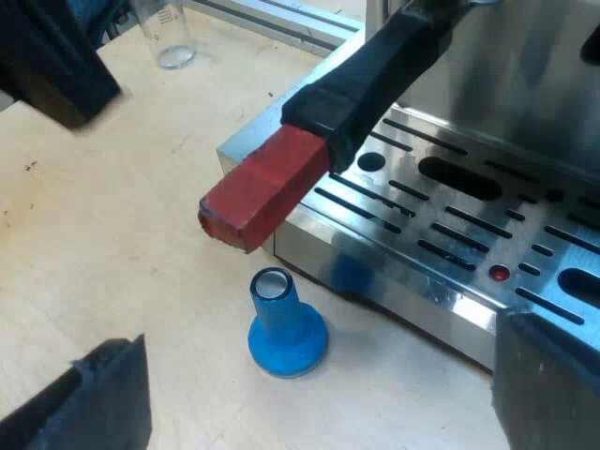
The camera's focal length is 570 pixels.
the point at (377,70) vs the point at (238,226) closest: The point at (238,226).
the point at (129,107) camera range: 55.0 centimetres.
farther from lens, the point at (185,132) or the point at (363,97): The point at (185,132).
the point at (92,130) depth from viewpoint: 53.5 centimetres.
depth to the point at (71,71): 18.1 centimetres.
